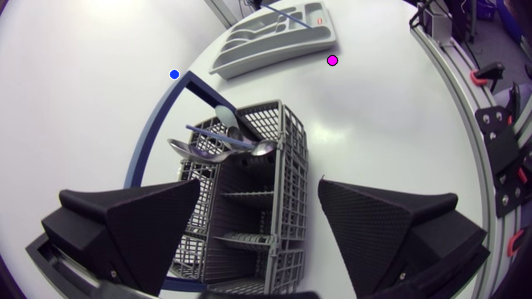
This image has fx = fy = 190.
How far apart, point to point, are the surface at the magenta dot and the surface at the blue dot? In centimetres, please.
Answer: 71.0cm
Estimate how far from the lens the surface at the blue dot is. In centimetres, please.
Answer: 79.5cm
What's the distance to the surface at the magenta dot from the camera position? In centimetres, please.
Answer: 37.6cm
